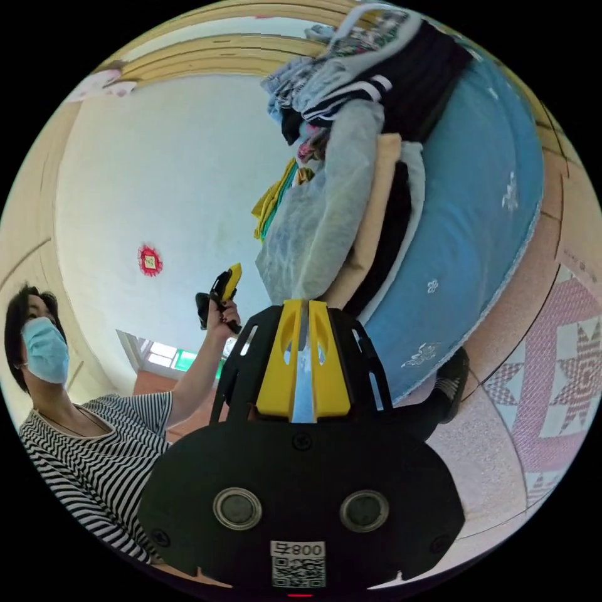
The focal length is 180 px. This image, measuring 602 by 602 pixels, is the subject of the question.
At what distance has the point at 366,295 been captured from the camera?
0.697 ft

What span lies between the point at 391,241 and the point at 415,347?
19.1 centimetres

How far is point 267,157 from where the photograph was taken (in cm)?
75.2

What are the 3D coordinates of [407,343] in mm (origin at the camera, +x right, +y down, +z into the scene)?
(178, 64, 258)

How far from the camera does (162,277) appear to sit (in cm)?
108.0

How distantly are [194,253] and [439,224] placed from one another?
49.93 inches

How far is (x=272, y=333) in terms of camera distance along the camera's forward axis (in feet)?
0.295

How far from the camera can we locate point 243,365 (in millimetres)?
74

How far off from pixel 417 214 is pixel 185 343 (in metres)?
2.008

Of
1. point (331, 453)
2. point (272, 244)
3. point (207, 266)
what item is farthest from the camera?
point (207, 266)

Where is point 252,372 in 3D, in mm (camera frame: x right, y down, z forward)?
(-20, 29, 71)

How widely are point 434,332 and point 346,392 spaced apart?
0.269m

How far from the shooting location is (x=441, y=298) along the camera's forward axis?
20.6 cm

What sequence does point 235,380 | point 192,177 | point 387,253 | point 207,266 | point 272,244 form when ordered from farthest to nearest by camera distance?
1. point 207,266
2. point 192,177
3. point 272,244
4. point 387,253
5. point 235,380

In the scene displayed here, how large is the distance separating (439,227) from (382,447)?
22.7cm

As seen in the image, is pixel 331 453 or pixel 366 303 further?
pixel 366 303

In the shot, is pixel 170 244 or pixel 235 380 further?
pixel 170 244

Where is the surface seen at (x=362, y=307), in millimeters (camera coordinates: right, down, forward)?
(83, 3, 224)

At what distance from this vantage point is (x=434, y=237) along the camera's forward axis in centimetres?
16.6

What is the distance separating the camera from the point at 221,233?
99.7cm

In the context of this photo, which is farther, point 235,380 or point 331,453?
point 235,380

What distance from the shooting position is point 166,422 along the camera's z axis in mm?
298

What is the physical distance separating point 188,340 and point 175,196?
4.387 feet
